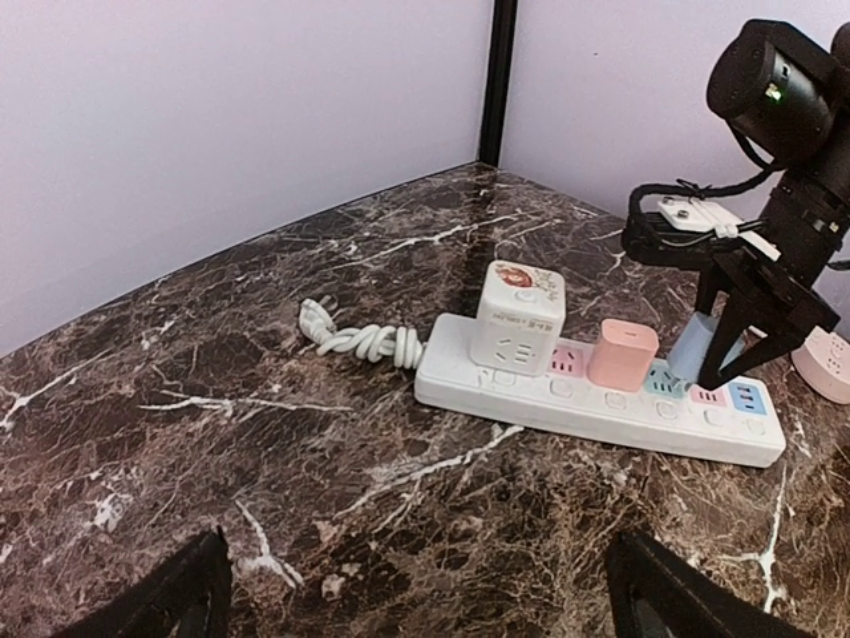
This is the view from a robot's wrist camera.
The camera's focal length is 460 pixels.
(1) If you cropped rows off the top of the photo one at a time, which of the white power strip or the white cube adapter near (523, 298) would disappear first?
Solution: The white cube adapter.
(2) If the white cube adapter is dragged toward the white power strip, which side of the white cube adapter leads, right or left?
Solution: Right.
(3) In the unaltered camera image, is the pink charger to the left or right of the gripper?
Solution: Right.
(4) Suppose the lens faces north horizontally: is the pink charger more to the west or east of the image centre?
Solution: East.
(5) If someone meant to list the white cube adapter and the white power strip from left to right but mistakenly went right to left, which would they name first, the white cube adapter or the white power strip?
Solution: The white power strip.
